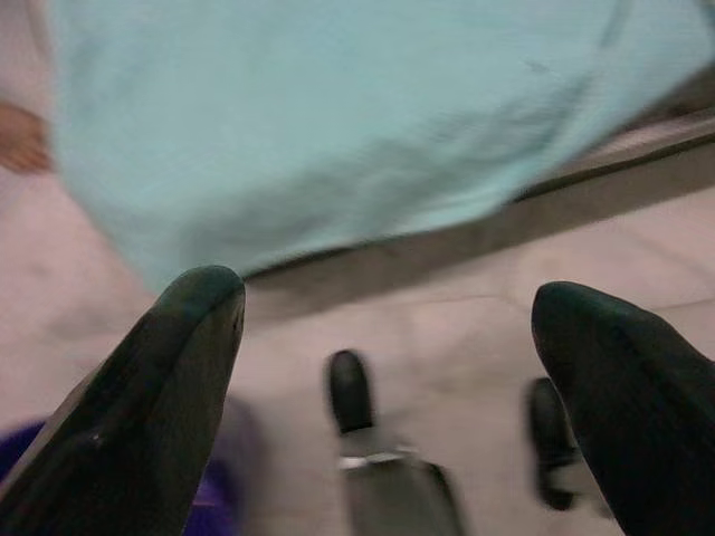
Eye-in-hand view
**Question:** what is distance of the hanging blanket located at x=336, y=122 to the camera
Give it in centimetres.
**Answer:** 24.0 centimetres

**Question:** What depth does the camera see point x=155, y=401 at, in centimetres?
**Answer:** 6.1 centimetres

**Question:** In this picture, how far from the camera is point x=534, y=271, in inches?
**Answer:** 26.6 inches

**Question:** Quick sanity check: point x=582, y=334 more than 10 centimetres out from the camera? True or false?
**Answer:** False

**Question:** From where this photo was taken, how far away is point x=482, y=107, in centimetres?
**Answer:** 24.1 centimetres

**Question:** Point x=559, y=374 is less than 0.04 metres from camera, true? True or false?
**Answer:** False

